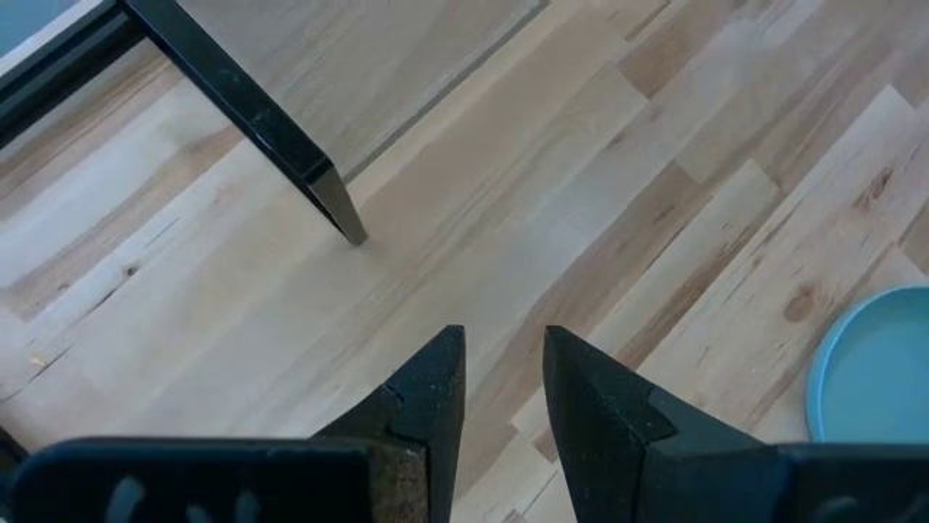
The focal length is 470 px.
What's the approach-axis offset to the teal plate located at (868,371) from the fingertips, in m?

0.222 m ahead.

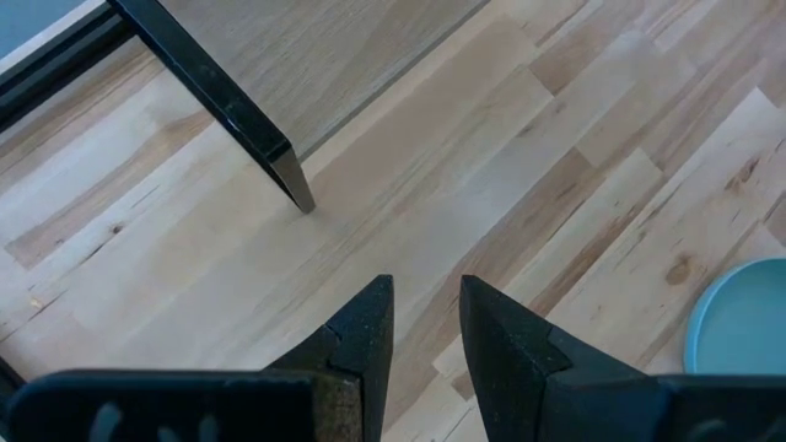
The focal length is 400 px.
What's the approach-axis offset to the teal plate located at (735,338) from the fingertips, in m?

0.213 m ahead.

